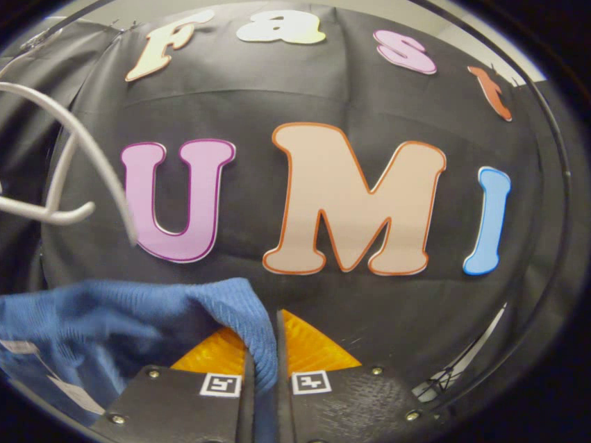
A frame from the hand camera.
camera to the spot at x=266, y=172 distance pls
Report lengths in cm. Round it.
approximately 39 cm
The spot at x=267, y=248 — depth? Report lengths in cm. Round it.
approximately 40 cm
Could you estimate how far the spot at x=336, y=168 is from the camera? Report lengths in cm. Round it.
approximately 37 cm
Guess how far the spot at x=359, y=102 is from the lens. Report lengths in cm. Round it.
approximately 39 cm
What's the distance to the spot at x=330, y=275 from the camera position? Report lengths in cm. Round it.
approximately 41 cm
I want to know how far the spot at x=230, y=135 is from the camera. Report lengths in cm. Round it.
approximately 39 cm
